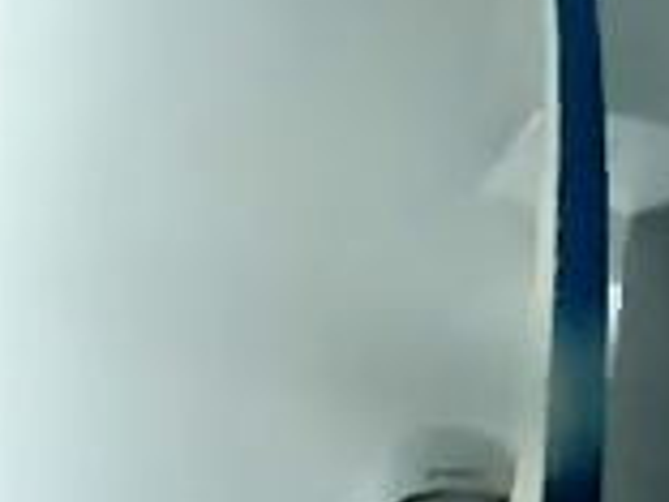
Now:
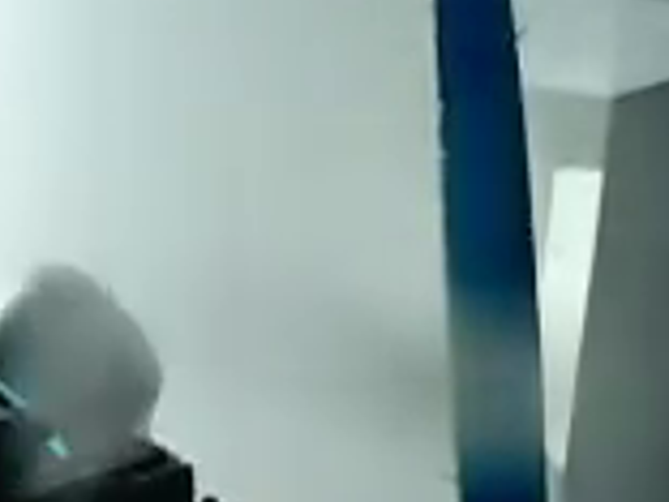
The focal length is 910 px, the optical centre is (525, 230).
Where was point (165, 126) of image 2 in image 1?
[196, 239]
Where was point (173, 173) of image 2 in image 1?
[204, 286]
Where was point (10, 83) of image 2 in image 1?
[44, 191]
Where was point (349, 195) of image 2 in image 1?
[377, 311]
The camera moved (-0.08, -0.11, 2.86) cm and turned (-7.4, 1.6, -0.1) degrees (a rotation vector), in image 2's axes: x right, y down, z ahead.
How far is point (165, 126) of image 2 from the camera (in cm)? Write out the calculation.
Match in image 1: (196, 239)
Lens distortion: too large to triangulate
Estimated depth ~ 152.9 cm
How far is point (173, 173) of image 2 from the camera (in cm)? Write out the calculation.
Match in image 1: (204, 286)
Lens distortion: too large to triangulate
Estimated depth ~ 153.7 cm
